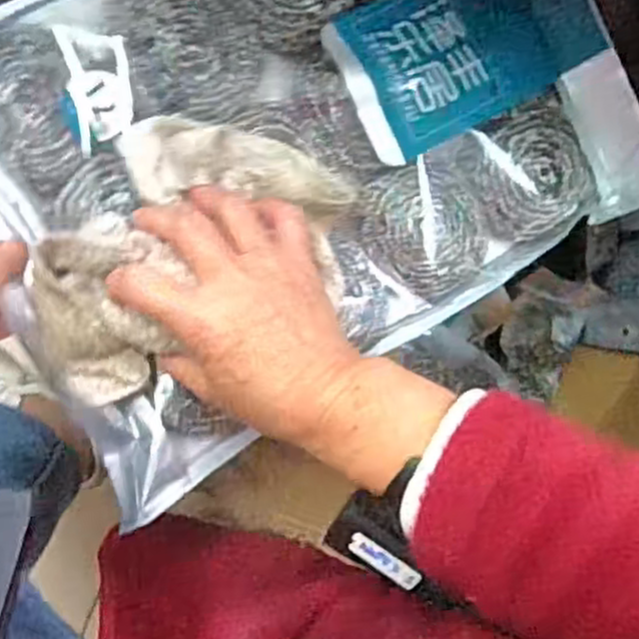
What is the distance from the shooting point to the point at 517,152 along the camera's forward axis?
480 millimetres

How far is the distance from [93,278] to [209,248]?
0.073 metres

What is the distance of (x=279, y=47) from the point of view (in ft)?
1.459

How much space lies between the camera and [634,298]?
2.565 ft

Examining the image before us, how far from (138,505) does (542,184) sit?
0.308 m

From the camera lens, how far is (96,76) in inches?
15.78

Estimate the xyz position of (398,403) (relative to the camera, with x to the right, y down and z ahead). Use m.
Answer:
(0.037, 0.040, 0.360)

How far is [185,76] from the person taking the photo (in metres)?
0.423

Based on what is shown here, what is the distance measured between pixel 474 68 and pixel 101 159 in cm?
22.0

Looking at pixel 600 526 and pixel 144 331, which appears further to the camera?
pixel 144 331

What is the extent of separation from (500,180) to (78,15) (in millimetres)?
261

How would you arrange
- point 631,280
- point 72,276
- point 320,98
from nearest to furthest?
point 72,276 → point 320,98 → point 631,280

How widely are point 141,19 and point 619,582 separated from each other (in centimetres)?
36.0

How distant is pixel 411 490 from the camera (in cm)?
32.6

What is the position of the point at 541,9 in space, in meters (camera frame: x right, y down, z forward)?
(0.134, -0.187, 0.482)

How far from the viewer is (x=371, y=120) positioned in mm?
443

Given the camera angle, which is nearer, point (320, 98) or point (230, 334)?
point (230, 334)

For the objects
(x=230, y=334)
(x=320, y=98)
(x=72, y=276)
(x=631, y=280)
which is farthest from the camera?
(x=631, y=280)

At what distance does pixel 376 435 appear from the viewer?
0.350 meters

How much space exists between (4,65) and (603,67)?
0.350m

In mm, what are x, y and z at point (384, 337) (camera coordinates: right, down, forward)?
(39, 11, 467)

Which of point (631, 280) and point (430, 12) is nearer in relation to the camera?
point (430, 12)

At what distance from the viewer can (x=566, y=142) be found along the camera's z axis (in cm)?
48.3
